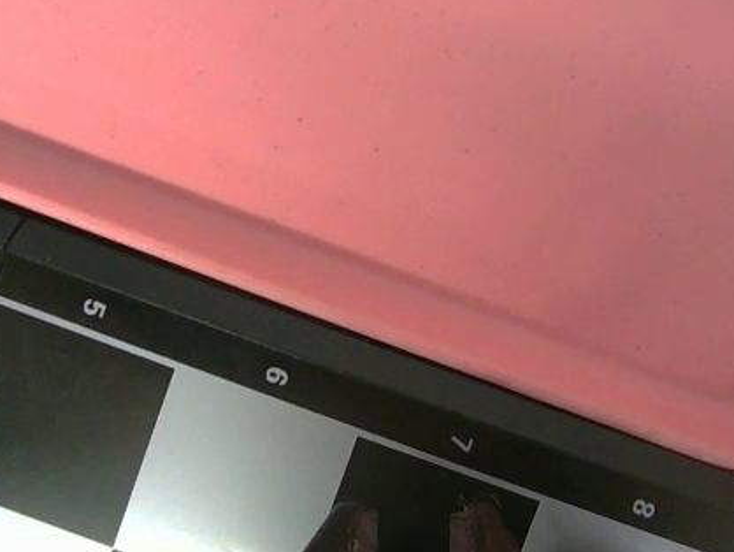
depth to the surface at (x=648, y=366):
0.121m
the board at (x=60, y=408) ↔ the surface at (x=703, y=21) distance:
0.129m
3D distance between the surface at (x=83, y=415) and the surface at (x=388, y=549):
0.055m
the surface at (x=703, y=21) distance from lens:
0.120m
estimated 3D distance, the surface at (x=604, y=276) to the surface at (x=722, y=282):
0.021m
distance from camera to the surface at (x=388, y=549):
0.111m
